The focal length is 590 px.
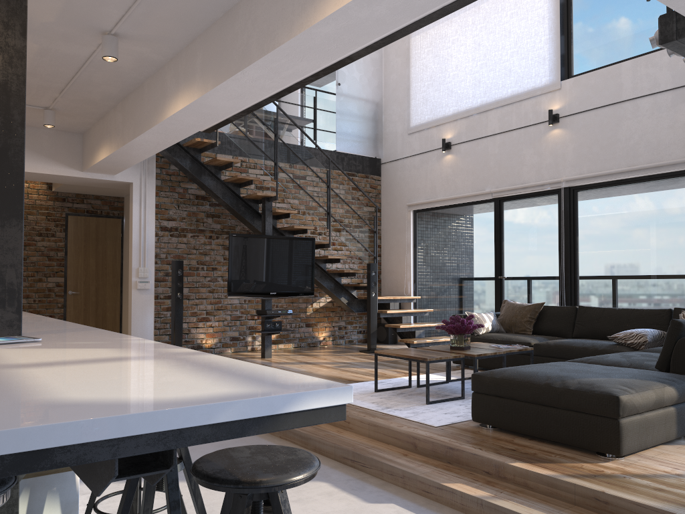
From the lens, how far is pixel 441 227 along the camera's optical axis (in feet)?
28.1

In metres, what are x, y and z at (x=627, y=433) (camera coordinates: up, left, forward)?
(-0.86, -1.47, 3.06)

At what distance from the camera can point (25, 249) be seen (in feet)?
26.5

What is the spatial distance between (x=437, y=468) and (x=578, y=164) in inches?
185

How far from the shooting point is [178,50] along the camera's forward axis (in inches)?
175

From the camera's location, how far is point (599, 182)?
21.7 ft

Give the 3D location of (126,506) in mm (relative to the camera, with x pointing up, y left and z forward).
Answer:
(-821, 736, 2024)

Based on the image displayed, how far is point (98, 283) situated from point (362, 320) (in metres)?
3.96

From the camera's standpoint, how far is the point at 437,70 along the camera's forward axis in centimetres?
860

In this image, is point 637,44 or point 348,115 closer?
point 637,44

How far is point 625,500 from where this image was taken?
8.30 feet

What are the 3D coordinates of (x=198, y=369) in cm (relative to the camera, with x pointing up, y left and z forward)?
(-25, 35, 143)

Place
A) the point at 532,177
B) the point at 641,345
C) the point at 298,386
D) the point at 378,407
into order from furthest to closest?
the point at 532,177, the point at 641,345, the point at 378,407, the point at 298,386

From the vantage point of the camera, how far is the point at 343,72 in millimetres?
9106

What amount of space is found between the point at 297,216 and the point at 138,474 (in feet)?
25.3

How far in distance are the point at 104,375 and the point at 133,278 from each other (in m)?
6.21

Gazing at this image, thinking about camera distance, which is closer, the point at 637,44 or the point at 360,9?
the point at 360,9

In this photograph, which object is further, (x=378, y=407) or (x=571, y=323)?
(x=571, y=323)

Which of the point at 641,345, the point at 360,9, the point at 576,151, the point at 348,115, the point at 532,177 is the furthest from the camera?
the point at 348,115

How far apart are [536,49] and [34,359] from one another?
708 centimetres

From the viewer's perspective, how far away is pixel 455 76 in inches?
327

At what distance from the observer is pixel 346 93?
9136mm

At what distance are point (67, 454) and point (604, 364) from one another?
4.03 metres
